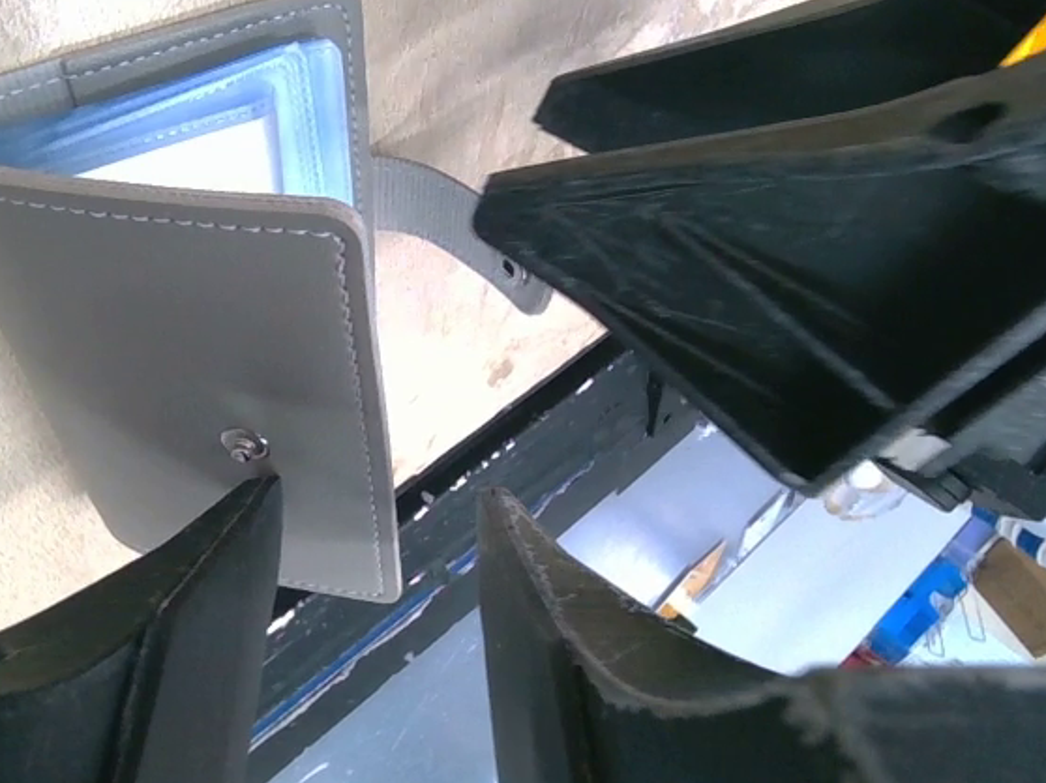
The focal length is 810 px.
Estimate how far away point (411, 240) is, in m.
0.219
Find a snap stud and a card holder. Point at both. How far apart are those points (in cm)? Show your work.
Snap stud: pixel (244, 446), depth ≈ 14.0 cm
Card holder: pixel (175, 341), depth ≈ 12.4 cm
Difference across the image ≈ 1.9 cm
Depth difference = 14.0 - 12.4 = 1.6 cm
Distance = √(difference across the image² + depth difference²) = √(1.9² + 1.6²) = 2.5 cm
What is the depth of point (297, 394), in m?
0.125
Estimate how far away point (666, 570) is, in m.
0.647
